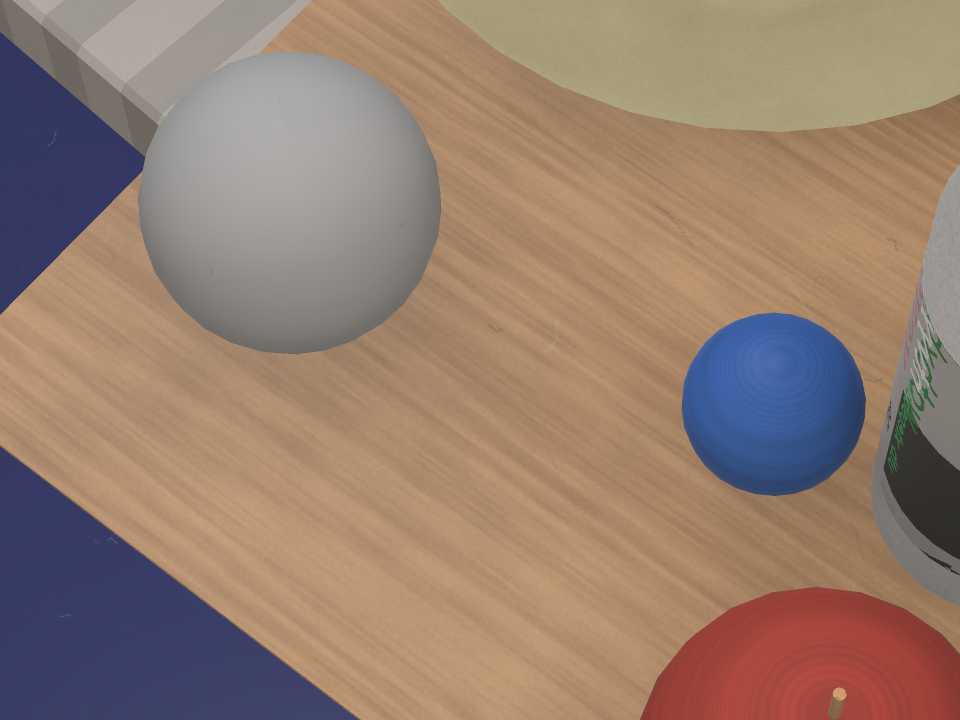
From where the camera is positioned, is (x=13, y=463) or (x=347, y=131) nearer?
(x=347, y=131)

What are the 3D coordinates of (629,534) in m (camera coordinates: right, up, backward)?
(0.033, -0.038, -0.614)

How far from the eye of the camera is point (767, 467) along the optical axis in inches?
23.26

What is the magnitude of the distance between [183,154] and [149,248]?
0.083 ft

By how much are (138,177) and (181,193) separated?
0.234 ft

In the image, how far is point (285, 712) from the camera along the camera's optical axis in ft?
4.73

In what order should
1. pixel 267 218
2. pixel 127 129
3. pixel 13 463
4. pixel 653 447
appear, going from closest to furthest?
1. pixel 267 218
2. pixel 653 447
3. pixel 127 129
4. pixel 13 463

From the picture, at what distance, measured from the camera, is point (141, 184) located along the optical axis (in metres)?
0.61

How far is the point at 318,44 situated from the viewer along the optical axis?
67.6 centimetres

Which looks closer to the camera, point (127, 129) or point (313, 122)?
point (313, 122)

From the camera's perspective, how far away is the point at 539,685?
598mm

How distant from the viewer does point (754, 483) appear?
596 millimetres

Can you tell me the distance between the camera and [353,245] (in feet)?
1.93

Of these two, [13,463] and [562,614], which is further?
[13,463]

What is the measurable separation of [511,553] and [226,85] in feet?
0.39

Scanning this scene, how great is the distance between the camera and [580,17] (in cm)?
66.3

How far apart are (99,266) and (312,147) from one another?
86mm

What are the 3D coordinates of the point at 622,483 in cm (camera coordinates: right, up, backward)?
(3.2, -2.7, -61.9)

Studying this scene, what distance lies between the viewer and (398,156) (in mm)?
595

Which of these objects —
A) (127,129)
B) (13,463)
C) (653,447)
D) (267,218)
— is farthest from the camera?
(13,463)

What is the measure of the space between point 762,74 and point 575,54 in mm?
44

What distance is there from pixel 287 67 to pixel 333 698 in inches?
5.34

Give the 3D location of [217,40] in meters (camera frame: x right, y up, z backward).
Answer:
(-0.064, 0.078, -0.678)
